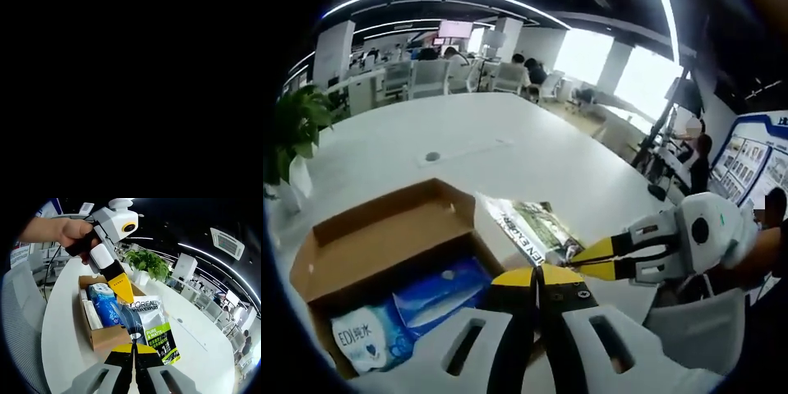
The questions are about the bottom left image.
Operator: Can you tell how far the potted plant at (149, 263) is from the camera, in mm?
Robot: About 595 mm
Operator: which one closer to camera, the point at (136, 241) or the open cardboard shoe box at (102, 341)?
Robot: The open cardboard shoe box at (102, 341)
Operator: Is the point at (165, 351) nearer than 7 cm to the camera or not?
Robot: No
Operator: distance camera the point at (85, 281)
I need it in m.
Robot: About 0.329 m
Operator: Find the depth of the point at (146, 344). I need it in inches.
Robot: About 4.7 in
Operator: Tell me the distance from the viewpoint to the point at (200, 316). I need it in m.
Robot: About 0.617 m
